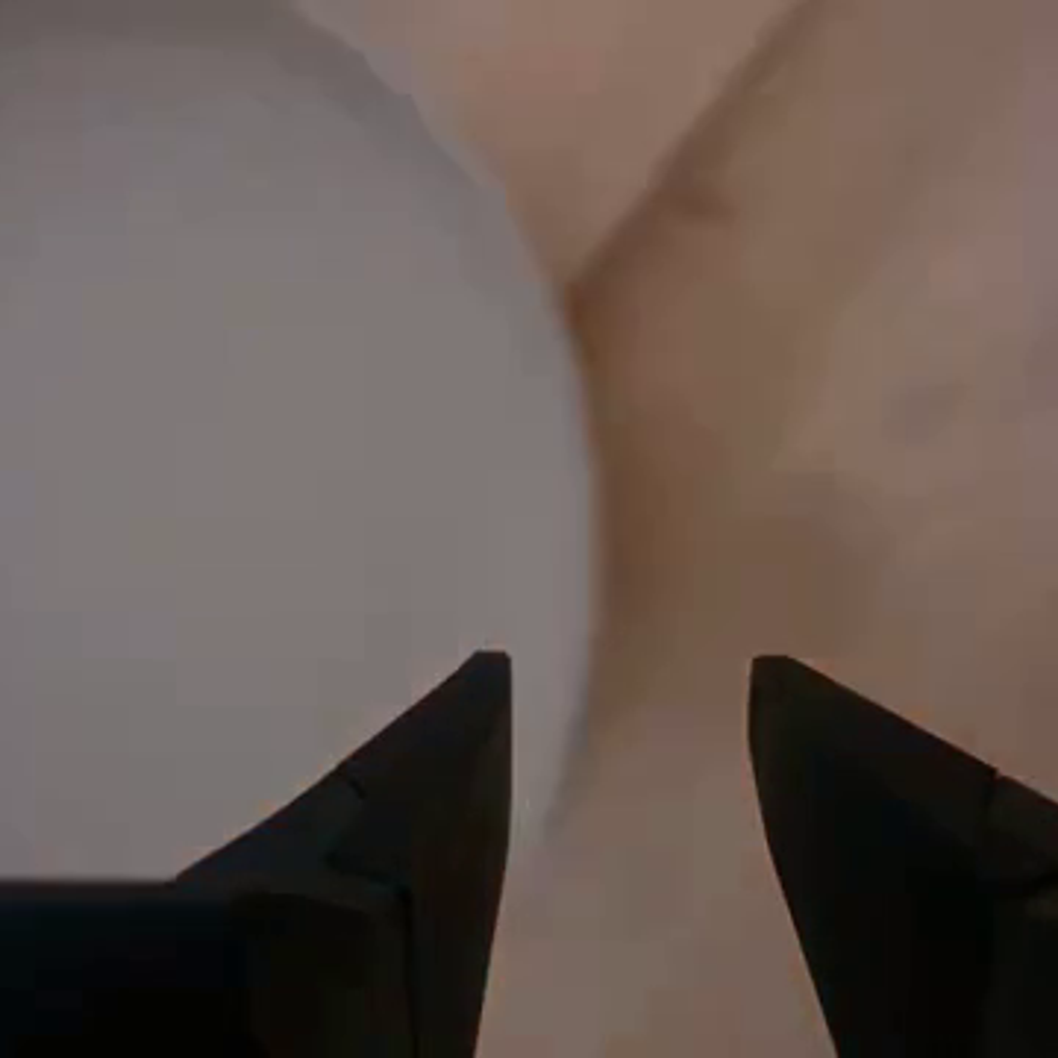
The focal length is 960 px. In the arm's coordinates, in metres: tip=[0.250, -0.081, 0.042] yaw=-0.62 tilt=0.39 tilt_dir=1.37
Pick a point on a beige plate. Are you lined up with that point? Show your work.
Beige plate: pixel (83, 442)
Going straight down, the gripper lands at: (672, 652)
Gap right in the image ≈ -0.114 m
Gap up in the image ≈ 0.039 m
Image right, in the arm's axes = (cos(yaw), sin(yaw)) = (cos(-0.62), sin(-0.62)) = (0.814, -0.581)
Image up, in the arm's axes = (-sin(yaw), cos(yaw)) = (0.581, 0.814)
Move = gap right · image right + gap up · image up = -0.114 · (0.814, -0.581) + 0.039 · (0.581, 0.814) = (-0.070, 0.098) m
Goal = tip + move = (0.250, -0.081) + (-0.070, 0.098) = (0.180, 0.017) m
Length of the move = √((-0.070)² + 0.098²) = 0.120 m
Lined up (within 0.02 m)? 0.120 ≥ 0.02, so no
